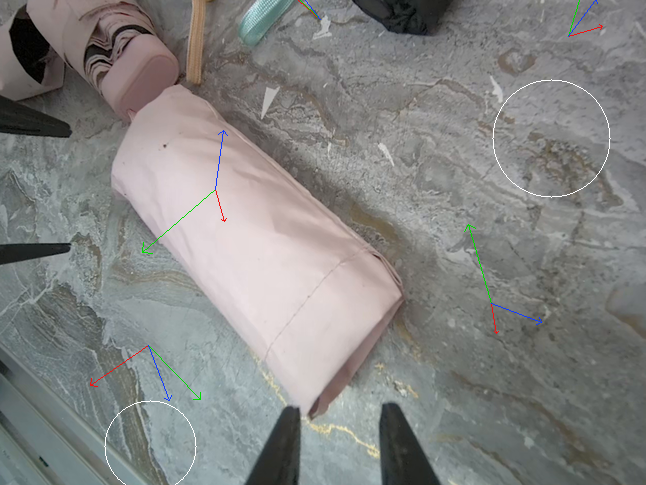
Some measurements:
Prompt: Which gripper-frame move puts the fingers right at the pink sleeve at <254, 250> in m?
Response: left by 0.039m, up by 0.016m, forward by 0.062m

